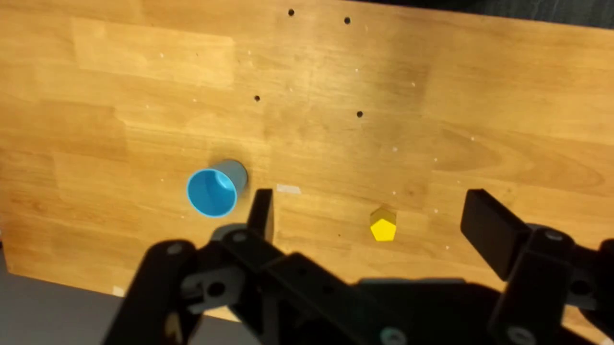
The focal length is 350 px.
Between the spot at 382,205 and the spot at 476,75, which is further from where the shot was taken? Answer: the spot at 382,205
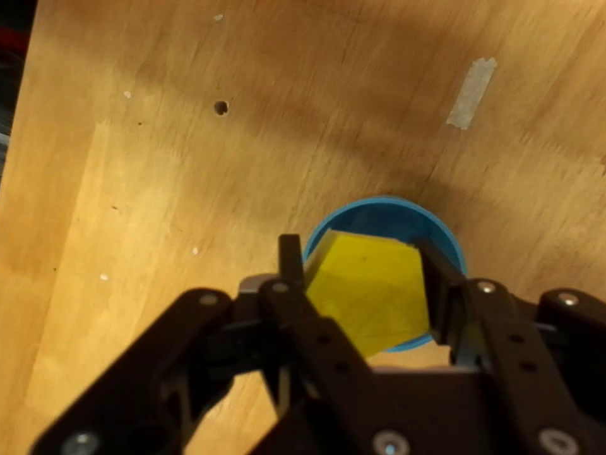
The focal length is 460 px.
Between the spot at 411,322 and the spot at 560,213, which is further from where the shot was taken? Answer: the spot at 560,213
